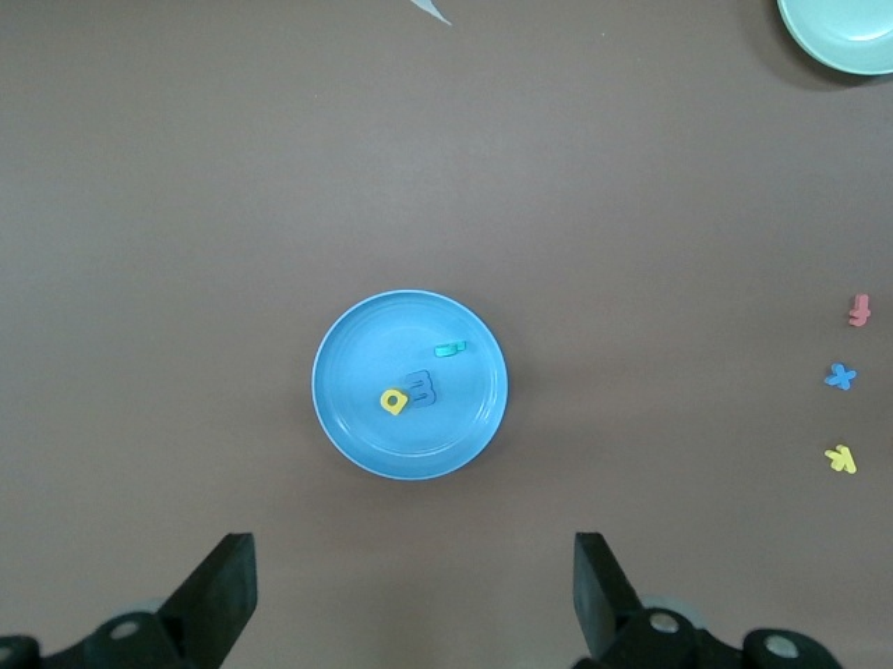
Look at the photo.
**Question:** Which way should I jog the tool to line it up with the blue plate at (392,340), left or right?
**Answer:** Left

**Question:** I'd like to know the vertical offset, gripper frame, from my fingers' line to the blue plate at (392,340). Report lengths in inches. Round it. Say it as you would aloud.
**Answer:** Up: one inch

**Question:** The blue plate at (392,340): how far in front of the fingers, along the direction the hand points, in inches? Round it. Say it as you would aloud.
**Answer:** Sixteen inches

